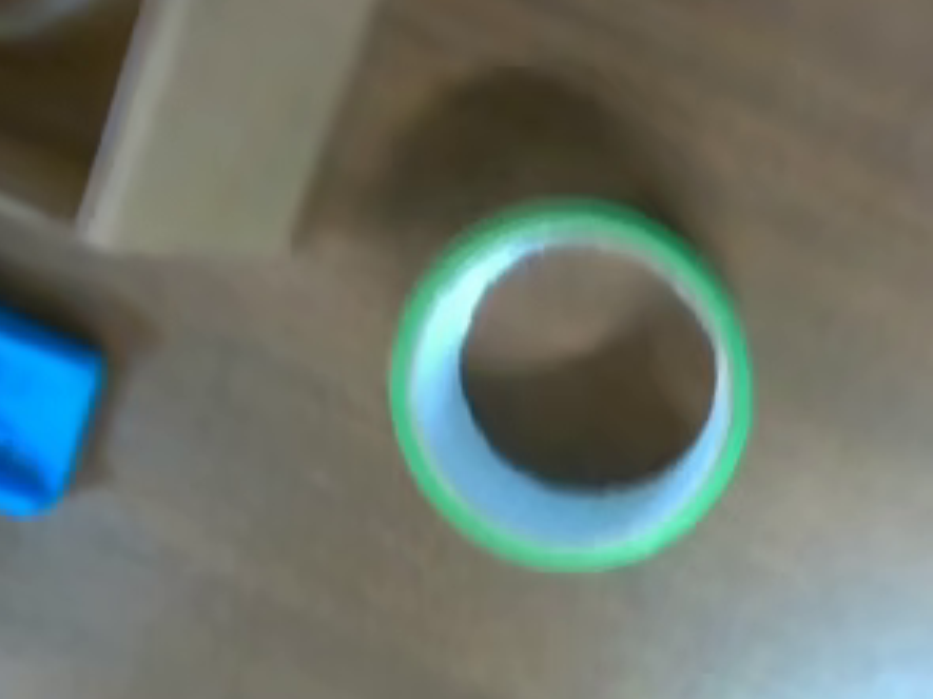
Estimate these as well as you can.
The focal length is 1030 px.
Query: How wide must the gripper open to fit around the green tape roll?
Result: About 9.8 centimetres.
Query: Estimate the distance from the camera to the green tape roll.
Result: Its depth is about 28.6 centimetres.
